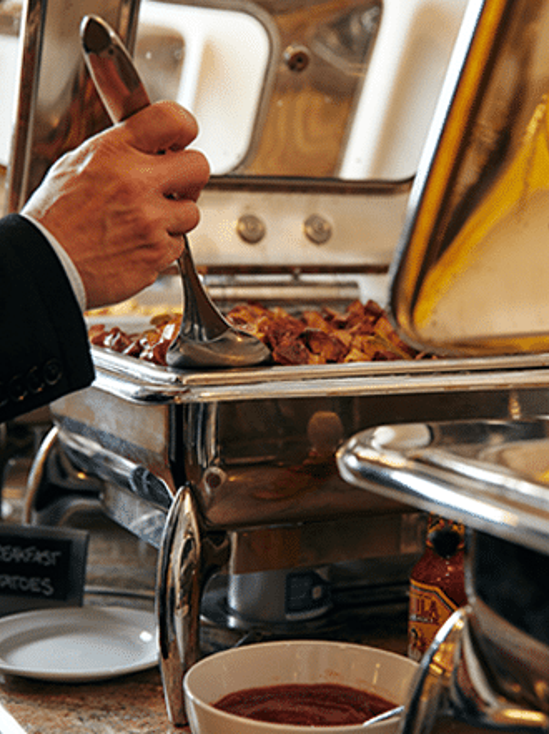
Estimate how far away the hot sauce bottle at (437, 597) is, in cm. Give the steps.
Edge pixels: (430, 516), (424, 654)
Actual size: about 11.6 cm
Apparent size = sqrt((430 - 424)^2 + (654 - 516)^2) = 138 px
Focal length: about 1080 px
Distance = focal length * actual size / apparent size = 1080 * 11.6 / 138 = 90.8 cm
